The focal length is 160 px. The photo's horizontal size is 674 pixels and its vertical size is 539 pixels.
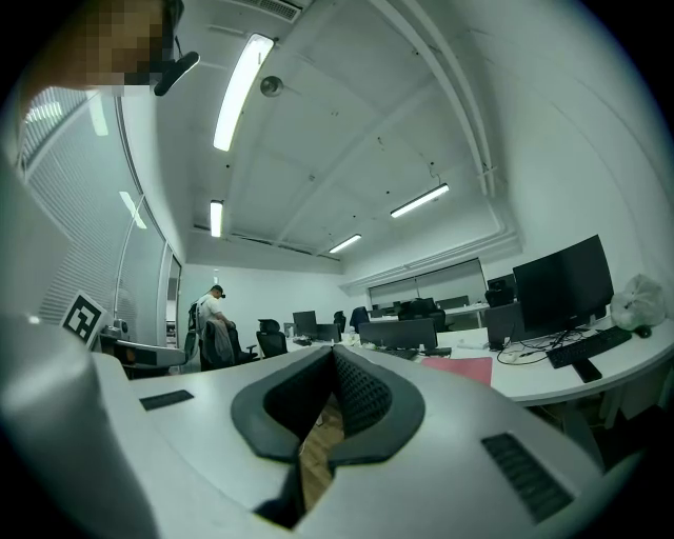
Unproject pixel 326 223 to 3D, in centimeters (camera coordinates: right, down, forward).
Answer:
(-25.2, -114.4, 419.1)

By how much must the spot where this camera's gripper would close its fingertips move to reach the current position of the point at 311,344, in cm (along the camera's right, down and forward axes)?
(-33.0, 99.9, 188.7)

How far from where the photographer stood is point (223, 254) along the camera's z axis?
149.49 inches

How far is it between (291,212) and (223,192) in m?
1.574

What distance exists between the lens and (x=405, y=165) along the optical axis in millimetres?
2499

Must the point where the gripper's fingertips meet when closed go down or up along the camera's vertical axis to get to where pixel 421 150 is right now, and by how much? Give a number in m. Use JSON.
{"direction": "up", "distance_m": 2.012}

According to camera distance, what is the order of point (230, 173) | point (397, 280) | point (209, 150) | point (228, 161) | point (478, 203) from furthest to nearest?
point (397, 280), point (478, 203), point (230, 173), point (228, 161), point (209, 150)

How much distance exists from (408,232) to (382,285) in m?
1.905

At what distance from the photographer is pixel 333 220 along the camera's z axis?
410.2 cm

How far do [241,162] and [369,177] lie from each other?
7.533 feet

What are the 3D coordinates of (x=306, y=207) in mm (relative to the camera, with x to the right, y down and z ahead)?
(-632, -1257, 3287)

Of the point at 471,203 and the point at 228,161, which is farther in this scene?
the point at 471,203

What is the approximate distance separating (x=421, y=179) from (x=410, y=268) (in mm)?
2292

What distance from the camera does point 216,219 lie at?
7.718ft

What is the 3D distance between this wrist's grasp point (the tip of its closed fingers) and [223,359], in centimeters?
176.0

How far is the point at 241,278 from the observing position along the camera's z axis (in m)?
3.925

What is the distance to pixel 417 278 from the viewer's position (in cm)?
422.8

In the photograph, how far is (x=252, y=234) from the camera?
435.1 centimetres

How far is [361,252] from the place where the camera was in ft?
18.520

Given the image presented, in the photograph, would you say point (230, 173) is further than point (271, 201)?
No

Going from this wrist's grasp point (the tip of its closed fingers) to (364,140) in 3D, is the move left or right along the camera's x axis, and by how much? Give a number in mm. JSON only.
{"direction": "right", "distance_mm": 411}

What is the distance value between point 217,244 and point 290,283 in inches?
93.42

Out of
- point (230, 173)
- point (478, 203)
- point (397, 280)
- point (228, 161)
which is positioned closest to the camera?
point (228, 161)

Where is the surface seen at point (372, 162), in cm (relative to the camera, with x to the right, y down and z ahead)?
(62.3, -180.1, 245.4)

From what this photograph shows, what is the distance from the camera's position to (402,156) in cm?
230.5

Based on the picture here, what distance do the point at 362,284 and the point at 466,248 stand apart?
3323mm

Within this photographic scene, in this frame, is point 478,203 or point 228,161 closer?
point 228,161
